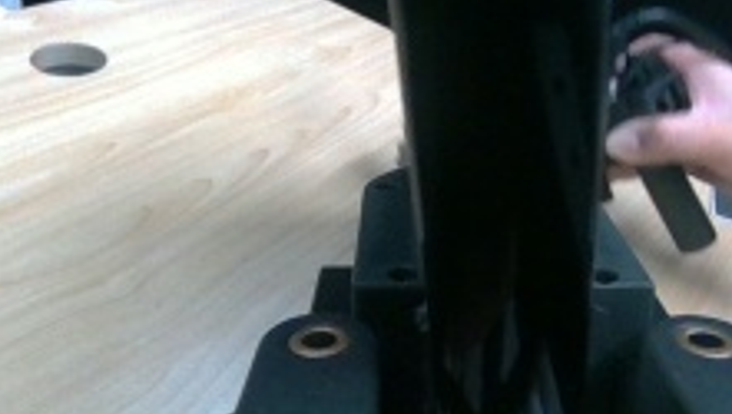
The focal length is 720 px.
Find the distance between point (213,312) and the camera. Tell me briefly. Looking through the camera, point (213,312) is about 34.8 centimetres away.
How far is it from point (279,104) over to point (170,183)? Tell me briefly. As the crow flies, point (279,104) to point (170,183) is 11.8 centimetres.
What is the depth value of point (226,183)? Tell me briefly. The camera depth at point (226,183) is 43.0 centimetres.
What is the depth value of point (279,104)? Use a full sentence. The estimated depth of point (279,104) from the camera is 50.9 centimetres.
